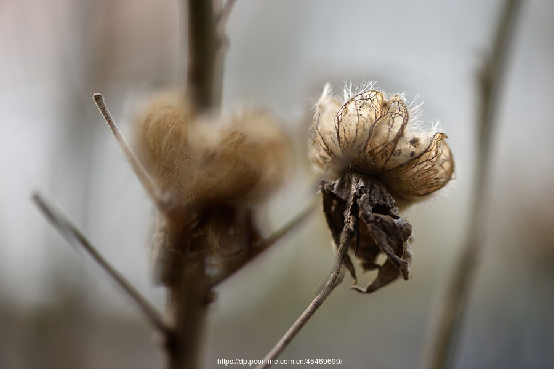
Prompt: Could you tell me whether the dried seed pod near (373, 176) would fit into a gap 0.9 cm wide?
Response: no

